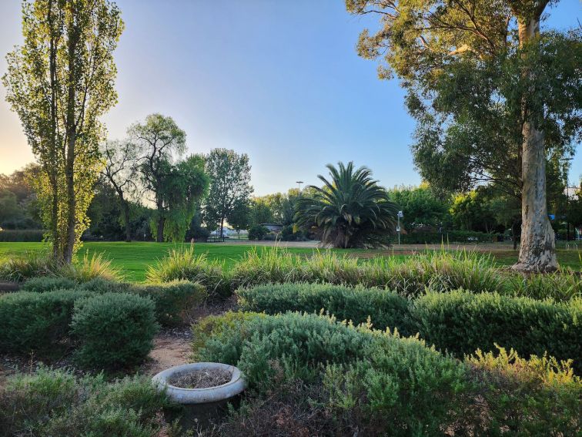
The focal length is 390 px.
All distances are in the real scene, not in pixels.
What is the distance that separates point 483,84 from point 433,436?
1208cm

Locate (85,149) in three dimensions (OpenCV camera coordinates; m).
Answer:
(-5.28, -1.76, 10.09)

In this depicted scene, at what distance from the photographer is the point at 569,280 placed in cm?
538

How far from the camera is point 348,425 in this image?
85.4 inches

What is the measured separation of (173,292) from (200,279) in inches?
83.4

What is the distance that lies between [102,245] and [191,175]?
11.9 meters

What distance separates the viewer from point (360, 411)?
2174mm

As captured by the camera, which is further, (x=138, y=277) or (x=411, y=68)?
(x=411, y=68)

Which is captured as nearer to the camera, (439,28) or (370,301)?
(370,301)

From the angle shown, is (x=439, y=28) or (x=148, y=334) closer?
(x=148, y=334)

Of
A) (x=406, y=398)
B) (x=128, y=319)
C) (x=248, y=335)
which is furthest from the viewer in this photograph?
(x=128, y=319)

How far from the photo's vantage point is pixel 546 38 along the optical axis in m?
10.6

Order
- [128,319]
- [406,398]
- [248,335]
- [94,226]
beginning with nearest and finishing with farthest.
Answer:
[406,398], [248,335], [128,319], [94,226]

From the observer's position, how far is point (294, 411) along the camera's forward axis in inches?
92.0

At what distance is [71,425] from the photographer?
2.02 m

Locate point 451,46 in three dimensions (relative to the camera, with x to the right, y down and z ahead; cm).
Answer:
(640, -684, 1566)

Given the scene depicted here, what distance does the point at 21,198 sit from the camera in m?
52.6

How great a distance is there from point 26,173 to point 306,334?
1056 centimetres

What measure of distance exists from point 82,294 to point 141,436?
3.68 m

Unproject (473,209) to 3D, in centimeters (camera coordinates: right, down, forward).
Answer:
(2012, -102, 4325)

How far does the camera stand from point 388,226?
2228 centimetres

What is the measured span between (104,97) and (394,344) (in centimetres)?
1035

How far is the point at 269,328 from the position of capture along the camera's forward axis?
3396mm
